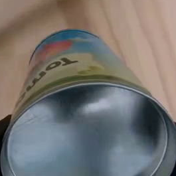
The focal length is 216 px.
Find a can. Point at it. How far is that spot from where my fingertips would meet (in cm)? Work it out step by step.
Where the fingertips would meet: pixel (86, 122), depth ≈ 10.9 cm
Can: pixel (83, 130), depth ≈ 8.9 cm
Forward = object depth - fingertip depth = 8.9 - 10.9 = -2.0 cm
Right of the fingertips ≈ -0.3 cm
Down from the fingertips ≈ 0.0 cm
Total distance = √(forward² + right² + down²) = √((-2.0)² + (-0.3)² + 0.0²) = 2.0 cm
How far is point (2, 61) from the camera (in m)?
0.247
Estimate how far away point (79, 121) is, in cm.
8.8
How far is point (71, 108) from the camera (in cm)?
8.7
